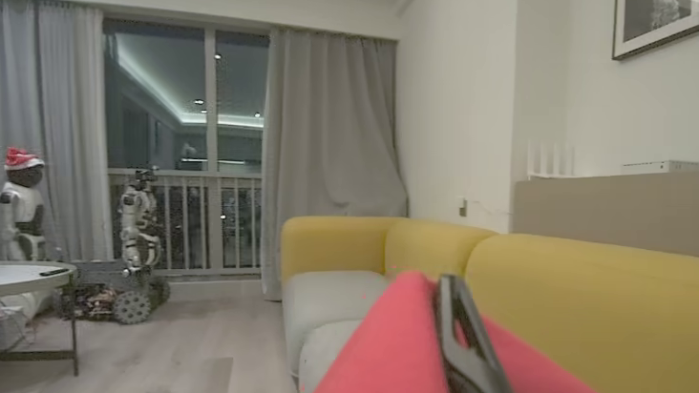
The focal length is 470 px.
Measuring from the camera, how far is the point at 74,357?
2243 mm

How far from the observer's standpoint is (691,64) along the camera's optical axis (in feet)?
4.74

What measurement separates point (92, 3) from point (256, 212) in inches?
70.60

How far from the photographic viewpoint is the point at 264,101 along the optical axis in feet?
13.29

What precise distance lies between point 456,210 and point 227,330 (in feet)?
4.89

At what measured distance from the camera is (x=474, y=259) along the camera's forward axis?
1.75 m

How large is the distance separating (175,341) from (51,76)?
2011mm

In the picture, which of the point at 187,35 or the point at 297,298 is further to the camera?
the point at 187,35

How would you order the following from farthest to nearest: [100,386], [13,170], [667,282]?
[13,170] → [100,386] → [667,282]

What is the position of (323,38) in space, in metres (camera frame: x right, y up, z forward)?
(-0.187, 1.219, 3.837)

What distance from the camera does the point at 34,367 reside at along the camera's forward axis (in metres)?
2.36

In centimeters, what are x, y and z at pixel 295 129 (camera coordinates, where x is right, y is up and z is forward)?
(-39.1, 50.0, 375.2)

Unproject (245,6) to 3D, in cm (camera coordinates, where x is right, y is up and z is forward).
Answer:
(-73.1, 137.5, 367.6)

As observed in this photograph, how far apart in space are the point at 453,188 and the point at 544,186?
1.01m

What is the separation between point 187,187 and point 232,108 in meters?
0.71

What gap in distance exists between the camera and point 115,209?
3676mm

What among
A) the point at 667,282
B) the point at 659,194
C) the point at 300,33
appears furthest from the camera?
the point at 300,33

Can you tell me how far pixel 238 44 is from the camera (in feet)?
13.20

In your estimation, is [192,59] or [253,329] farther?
[192,59]

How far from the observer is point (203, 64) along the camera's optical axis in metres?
3.97

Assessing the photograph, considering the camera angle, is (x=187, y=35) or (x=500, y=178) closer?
(x=500, y=178)

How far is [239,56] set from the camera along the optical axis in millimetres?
4029

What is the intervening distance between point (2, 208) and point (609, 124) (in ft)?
10.91
